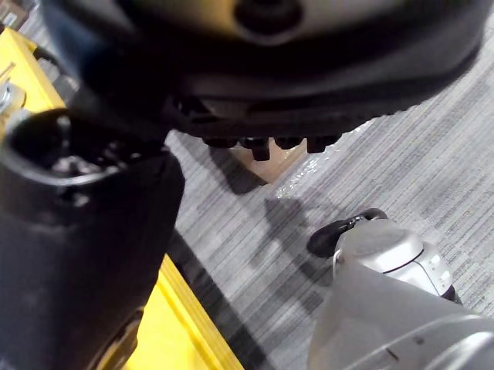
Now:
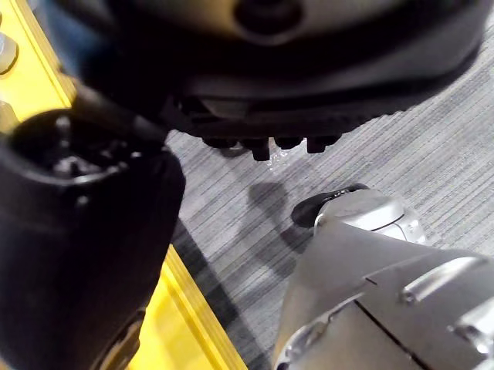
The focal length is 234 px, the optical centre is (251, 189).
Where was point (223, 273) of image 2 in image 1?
[245, 313]
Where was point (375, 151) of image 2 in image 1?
[384, 173]
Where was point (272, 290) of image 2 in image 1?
[298, 327]
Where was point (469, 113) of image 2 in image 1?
[474, 125]
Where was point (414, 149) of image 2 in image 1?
[423, 167]
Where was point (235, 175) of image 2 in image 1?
[247, 211]
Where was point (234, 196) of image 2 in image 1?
[248, 232]
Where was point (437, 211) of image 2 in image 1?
[459, 228]
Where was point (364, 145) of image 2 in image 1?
[372, 168]
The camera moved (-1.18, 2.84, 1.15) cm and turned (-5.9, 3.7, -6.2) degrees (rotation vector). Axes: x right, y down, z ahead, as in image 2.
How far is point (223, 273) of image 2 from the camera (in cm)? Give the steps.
Same point in image 1: (245, 313)
Lens distortion: small
Without the rotation = (245, 313) rotated by (5.9, -3.7, 6.2) degrees = (219, 282)
Disparity in y = 282 - 273 = 9 px, too small to triangulate
Depth by eye ≈ 64.2 cm
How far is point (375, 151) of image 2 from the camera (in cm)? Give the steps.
Same point in image 1: (384, 173)
Lens distortion: small
Without the rotation = (384, 173) rotated by (5.9, -3.7, 6.2) degrees = (368, 163)
Disparity in y = 163 - 151 = 12 px
Pixels from centre = 163 - 189 = -26 px
Depth = (focal length × move down - pixels from centre × move ahead) / disparity = (234 × 2.84 - (-26) × 1.15) / 12 = (664.56 - (-29.9)) / 12 = 694.46 / 12 = 57.9 cm
